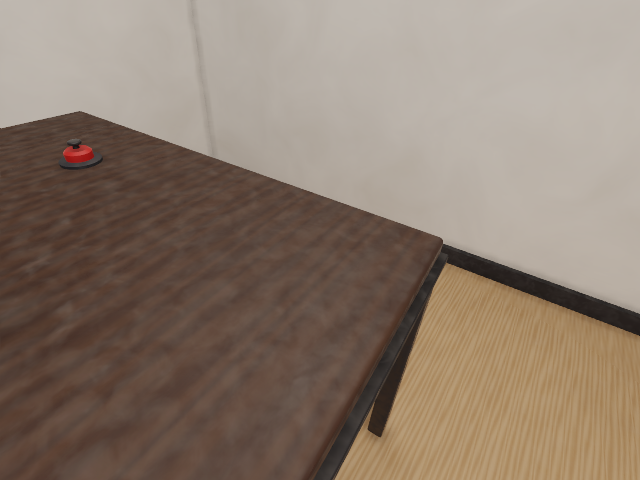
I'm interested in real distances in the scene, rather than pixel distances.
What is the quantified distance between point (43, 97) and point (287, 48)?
1.14 metres

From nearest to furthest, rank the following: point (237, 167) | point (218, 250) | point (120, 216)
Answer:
point (218, 250), point (120, 216), point (237, 167)

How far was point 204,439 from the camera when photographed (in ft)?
1.30

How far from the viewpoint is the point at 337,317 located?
553mm

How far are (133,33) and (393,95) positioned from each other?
135.2 cm

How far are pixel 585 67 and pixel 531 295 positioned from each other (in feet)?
3.29

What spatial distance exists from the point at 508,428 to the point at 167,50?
2.39 meters

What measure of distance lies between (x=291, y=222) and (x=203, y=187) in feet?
0.90

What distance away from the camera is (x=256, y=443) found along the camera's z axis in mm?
397

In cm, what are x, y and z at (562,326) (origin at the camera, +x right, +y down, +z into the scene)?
(108.0, 38.5, 153.3)

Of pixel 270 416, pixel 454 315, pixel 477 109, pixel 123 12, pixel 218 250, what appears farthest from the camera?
pixel 123 12

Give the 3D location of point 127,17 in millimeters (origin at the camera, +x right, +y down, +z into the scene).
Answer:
(-951, -1099, 1700)

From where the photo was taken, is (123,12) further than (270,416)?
Yes

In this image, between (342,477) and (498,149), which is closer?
(342,477)

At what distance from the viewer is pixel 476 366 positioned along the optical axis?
1346mm

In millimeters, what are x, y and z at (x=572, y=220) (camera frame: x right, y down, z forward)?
(1069, -83, 1458)

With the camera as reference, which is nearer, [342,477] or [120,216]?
[120,216]

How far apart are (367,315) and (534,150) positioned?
1263 mm

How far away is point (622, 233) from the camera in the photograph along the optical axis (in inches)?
54.51

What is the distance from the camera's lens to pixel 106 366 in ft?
1.52

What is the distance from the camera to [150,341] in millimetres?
500

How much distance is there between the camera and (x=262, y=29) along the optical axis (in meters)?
1.79

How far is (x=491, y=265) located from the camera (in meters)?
1.72
